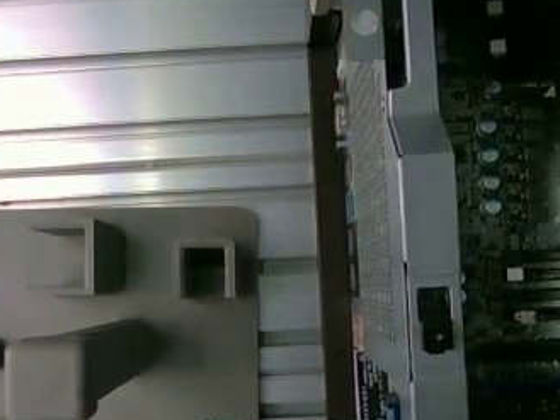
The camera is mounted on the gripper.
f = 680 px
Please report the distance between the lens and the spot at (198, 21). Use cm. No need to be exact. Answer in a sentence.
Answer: Seen from the camera, the spot at (198, 21) lies at a depth of 38 cm.
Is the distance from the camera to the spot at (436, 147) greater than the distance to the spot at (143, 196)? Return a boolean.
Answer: false
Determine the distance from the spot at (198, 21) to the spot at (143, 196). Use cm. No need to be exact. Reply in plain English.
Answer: Straight-line distance, the spot at (198, 21) to the spot at (143, 196): 10 cm.
